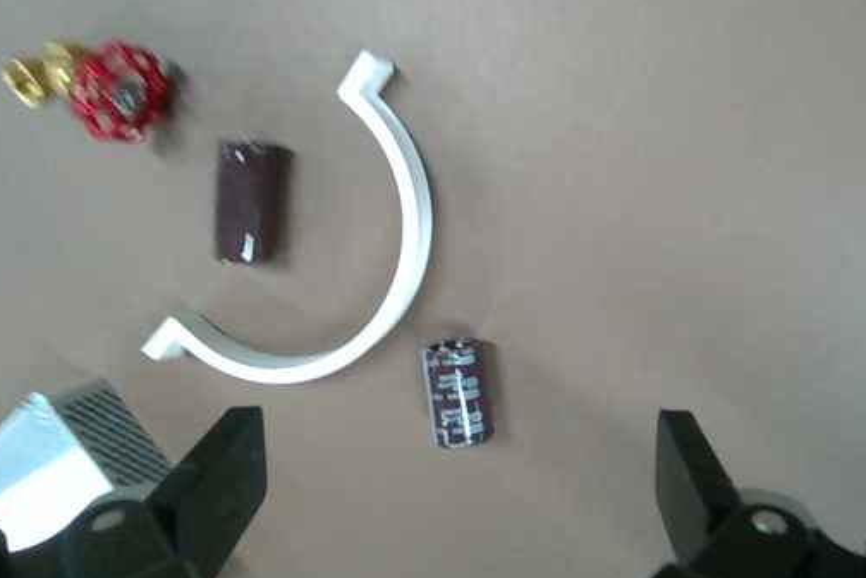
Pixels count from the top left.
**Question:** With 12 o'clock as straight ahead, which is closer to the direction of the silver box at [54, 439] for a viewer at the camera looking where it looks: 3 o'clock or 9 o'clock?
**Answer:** 9 o'clock.

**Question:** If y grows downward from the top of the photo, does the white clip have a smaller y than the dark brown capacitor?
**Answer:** Yes.

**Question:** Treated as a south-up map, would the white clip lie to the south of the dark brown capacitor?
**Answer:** Yes.

